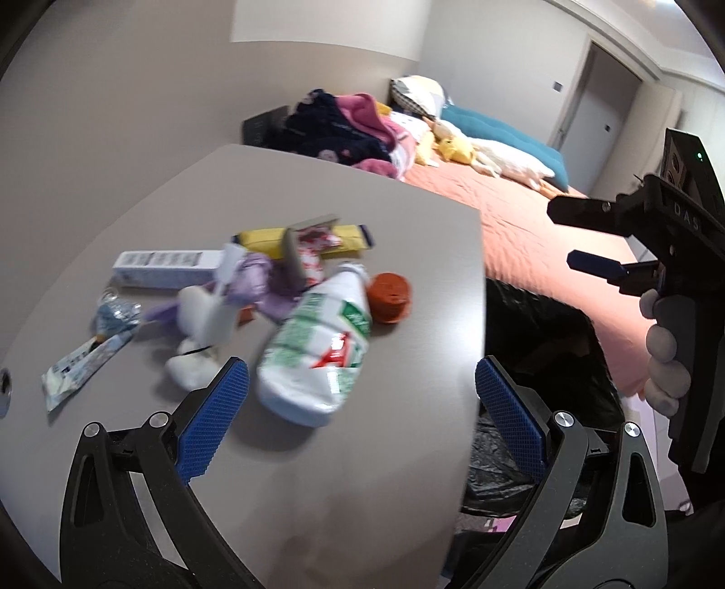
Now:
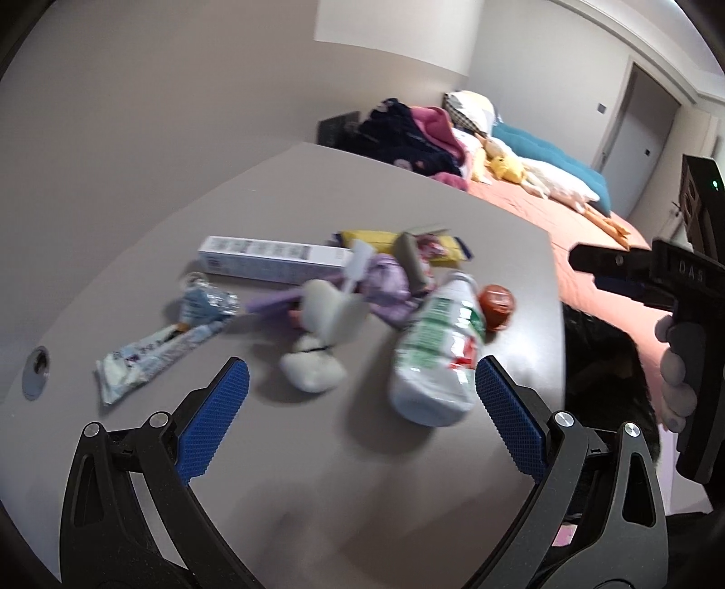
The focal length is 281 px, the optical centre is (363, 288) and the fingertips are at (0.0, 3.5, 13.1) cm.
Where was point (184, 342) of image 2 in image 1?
[102, 351]
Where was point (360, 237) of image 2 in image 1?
[251, 237]
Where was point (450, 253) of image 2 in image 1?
[347, 243]
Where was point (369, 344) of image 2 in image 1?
[254, 342]
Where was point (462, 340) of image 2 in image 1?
[333, 336]
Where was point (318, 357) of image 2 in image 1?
[195, 359]
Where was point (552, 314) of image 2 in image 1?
[473, 299]
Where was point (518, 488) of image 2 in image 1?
[402, 486]
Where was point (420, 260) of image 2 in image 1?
[304, 254]
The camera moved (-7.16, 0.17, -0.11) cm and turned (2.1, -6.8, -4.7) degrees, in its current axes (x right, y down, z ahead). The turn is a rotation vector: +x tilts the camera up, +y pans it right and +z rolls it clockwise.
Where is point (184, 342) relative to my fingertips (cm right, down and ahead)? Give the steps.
In image 1: (102, 351)
Lens distortion: too large to triangulate
Depth: about 18.3 cm
Right of the camera: about -14.0 cm
Down from the camera: about 4.2 cm
From the fingertips = (right, down, depth) - fingertips = (-14.0, 4.2, 18.3) - (0.0, 3.5, 13.1) = (-14.0, 0.7, 5.2) cm
Is that point where the fingertips would close? no
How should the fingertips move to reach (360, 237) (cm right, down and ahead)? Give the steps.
In image 1: (251, 237)
Lens distortion: too large to triangulate
Depth: about 27.6 cm
Right of the camera = (x - centre x) * depth / focal length = (360 - 363) * 27.6 / 281 = -0.3 cm
Down from the camera = (y - centre y) * depth / focal length = (237 - 288) * 27.6 / 281 = -5.0 cm
From the fingertips = (right, down, depth) - fingertips = (-0.3, -5.0, 27.6) - (0.0, 3.5, 13.1) = (-0.3, -8.5, 14.5) cm
Is that point where the fingertips would close? no
